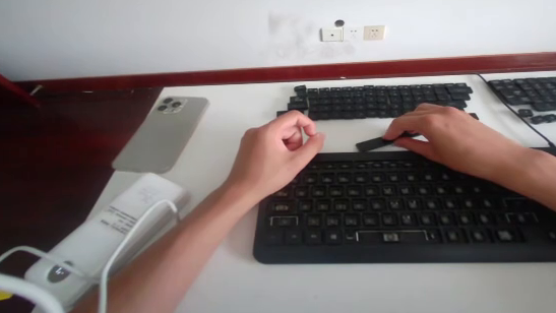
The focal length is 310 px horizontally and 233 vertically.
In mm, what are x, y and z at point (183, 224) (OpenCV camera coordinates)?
(-85, 79, 338)

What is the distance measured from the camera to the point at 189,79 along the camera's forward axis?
63.07 inches

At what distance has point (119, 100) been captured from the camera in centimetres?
175.9

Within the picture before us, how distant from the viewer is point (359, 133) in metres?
0.409

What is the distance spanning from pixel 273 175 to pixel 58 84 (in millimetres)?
1967

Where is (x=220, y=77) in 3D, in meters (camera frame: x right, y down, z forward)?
(-0.283, -0.508, 1.516)

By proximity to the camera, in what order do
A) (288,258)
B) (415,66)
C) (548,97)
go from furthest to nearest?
(415,66) → (548,97) → (288,258)

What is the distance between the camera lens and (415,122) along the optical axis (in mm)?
325

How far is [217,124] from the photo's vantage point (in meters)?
0.469

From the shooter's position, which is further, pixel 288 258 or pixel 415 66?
pixel 415 66

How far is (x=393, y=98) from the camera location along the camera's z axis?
0.432 metres

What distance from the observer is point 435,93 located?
16.67 inches

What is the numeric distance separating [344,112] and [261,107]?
12.5 cm

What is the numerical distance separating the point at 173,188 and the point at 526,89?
503 millimetres

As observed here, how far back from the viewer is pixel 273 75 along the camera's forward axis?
1.378 m

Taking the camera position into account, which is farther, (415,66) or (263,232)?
(415,66)

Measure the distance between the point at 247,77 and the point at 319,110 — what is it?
42.19 inches

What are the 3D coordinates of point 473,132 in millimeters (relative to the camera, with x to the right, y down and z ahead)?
(192, -29, 290)

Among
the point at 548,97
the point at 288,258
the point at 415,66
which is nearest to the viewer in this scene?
the point at 288,258

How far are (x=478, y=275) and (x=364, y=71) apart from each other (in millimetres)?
1325

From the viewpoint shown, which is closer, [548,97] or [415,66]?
[548,97]

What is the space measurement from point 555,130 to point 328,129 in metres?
0.290

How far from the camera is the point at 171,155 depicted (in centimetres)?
45.7
